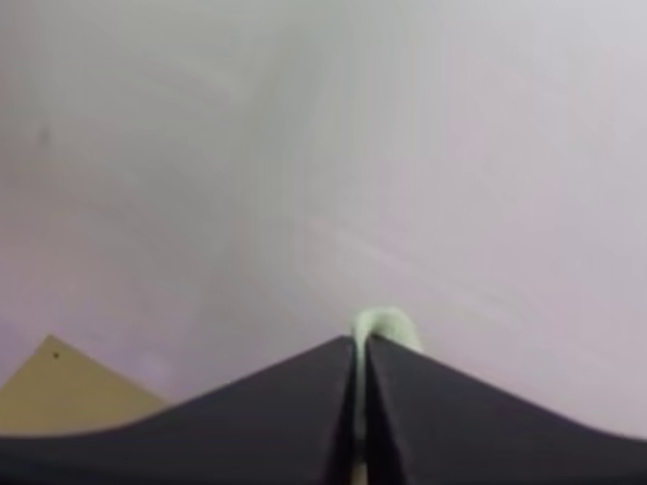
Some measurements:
Q: Distance of the point at (x=584, y=130) from the lens? Answer in inches.
A: Approximately 23.4 inches.
Q: Judging from the image, how far is the point at (x=584, y=130) from the point at (x=516, y=28)? Answer in inches.
A: Approximately 5.2 inches.
Q: So which is further, the point at (x=94, y=122) or the point at (x=516, y=28)?
A: The point at (x=94, y=122).
Q: Which lies at the greater depth: the point at (x=145, y=231) or the point at (x=584, y=232)?
A: The point at (x=145, y=231).
Q: Say whether the point at (x=218, y=322) sits closer to the lens than the point at (x=602, y=206) does.
A: No.
Q: In the actual world, the point at (x=94, y=122) is how far from the point at (x=584, y=232)? Answer in inches.
A: Approximately 23.4 inches.
